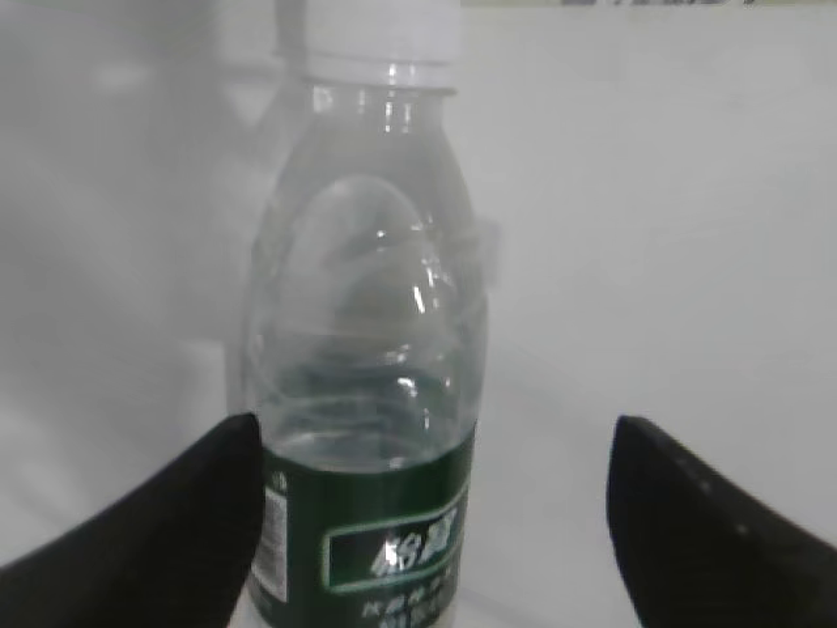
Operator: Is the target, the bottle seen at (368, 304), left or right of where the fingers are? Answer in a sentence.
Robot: The bottle seen at (368, 304) is positioned to the gripper's left.
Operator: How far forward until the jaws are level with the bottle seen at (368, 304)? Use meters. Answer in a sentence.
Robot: In the gripper's forward direction, the gap from the tips to the bottle seen at (368, 304) measures 0.071 meters.
